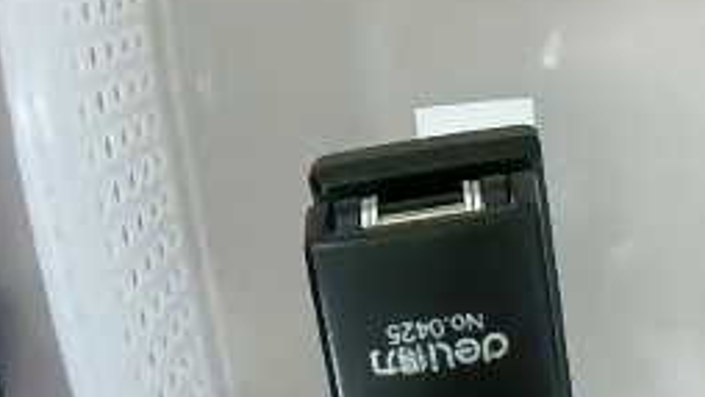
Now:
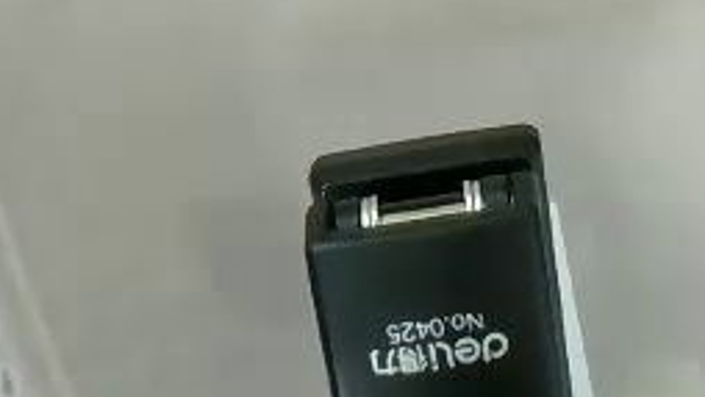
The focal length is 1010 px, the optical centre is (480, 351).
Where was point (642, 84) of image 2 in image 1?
[595, 29]
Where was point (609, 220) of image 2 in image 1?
[564, 115]
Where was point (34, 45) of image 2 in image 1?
out of view
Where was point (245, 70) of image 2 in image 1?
out of view
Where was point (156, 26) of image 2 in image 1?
out of view
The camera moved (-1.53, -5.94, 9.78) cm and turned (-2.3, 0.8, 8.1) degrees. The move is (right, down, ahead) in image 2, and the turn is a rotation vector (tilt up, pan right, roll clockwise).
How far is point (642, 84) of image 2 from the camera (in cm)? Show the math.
Same point in image 1: (595, 29)
Lens distortion: too large to triangulate
Estimated depth ≈ 18.5 cm
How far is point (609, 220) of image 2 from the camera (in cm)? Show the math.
Same point in image 1: (564, 115)
Lens distortion: small
Corrected for the turn = (564, 115) rotated by (2.3, -0.8, -8.1) degrees = (513, 64)
Shift in y = 64 - 220 = -156 px
Pixels from centre = 64 - 351 = -287 px
Depth = (focal length * move down - pixels from centre * move ahead) / shift = (1010 * (-5.94) - (-287) * 9.78) / (-156) = (-5999.4 - (-2806.86)) / (-156) = -3192.54 / (-156) = 20.5 cm
